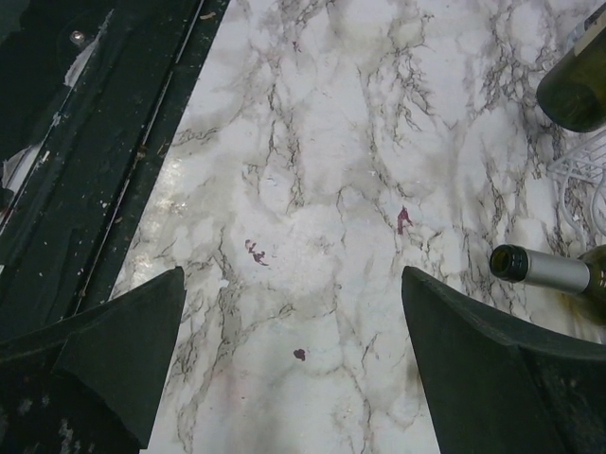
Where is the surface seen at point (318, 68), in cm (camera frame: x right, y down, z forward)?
(1.3, -16.0, 36.8)

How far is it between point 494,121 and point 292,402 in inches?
13.81

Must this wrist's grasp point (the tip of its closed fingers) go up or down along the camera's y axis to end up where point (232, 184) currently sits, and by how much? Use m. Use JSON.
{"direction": "up", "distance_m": 0.056}

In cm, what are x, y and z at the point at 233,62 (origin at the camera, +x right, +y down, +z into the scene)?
(-6.8, -15.7, 34.6)

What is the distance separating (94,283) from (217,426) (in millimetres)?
130

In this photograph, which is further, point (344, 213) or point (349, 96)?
point (349, 96)

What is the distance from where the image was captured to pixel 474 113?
15.61 inches

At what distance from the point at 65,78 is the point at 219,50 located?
132 millimetres

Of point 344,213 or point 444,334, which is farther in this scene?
point 344,213

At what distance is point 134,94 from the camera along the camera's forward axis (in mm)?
313

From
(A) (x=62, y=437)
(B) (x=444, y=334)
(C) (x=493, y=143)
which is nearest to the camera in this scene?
(A) (x=62, y=437)

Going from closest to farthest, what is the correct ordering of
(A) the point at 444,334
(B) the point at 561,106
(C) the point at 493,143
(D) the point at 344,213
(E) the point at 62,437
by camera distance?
(E) the point at 62,437 < (A) the point at 444,334 < (D) the point at 344,213 < (B) the point at 561,106 < (C) the point at 493,143

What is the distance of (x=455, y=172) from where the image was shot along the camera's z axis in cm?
36.3

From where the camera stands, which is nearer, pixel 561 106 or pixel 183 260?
pixel 183 260

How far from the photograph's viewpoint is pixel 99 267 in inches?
10.36

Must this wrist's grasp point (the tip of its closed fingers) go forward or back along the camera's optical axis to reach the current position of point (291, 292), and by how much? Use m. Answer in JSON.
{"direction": "forward", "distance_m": 0.136}

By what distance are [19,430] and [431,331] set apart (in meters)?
0.102

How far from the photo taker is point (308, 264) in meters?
0.296

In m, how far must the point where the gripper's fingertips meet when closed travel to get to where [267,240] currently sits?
0.149

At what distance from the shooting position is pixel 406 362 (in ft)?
0.944

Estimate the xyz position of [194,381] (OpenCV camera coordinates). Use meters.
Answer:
(-0.075, 0.103, 0.250)

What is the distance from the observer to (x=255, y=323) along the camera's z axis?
10.70 inches

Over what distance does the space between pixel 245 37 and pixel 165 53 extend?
0.079 m

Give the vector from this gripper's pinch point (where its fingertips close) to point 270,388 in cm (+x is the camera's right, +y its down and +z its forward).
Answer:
(-1.9, 9.2, 11.0)

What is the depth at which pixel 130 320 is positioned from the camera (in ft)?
0.343

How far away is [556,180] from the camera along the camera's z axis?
39.2cm

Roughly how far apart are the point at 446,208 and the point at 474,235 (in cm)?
3.6
